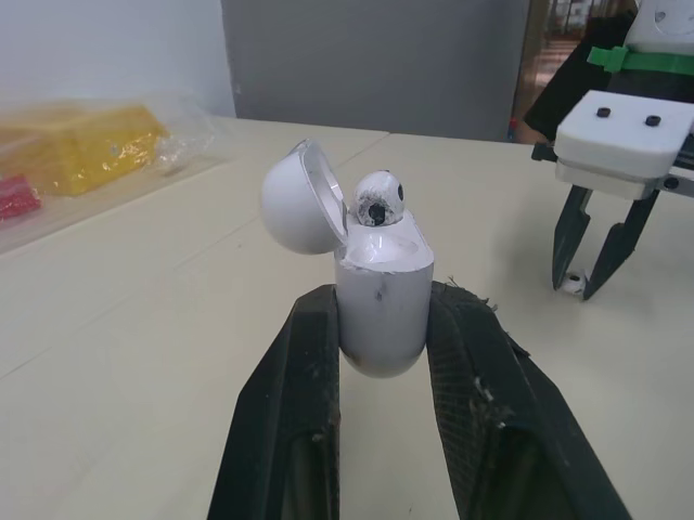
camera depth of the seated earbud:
8 centimetres
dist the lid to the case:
2 centimetres
